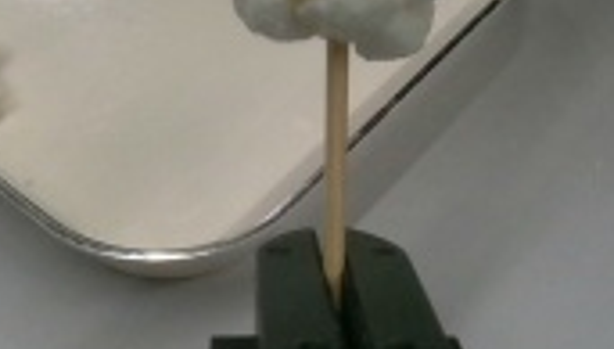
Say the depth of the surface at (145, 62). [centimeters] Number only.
18.1
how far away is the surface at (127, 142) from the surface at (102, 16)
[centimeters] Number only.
4.0
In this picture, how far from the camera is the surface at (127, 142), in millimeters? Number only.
166
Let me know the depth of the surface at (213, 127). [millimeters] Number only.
171
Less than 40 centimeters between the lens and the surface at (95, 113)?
yes
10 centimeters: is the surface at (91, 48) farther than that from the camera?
yes
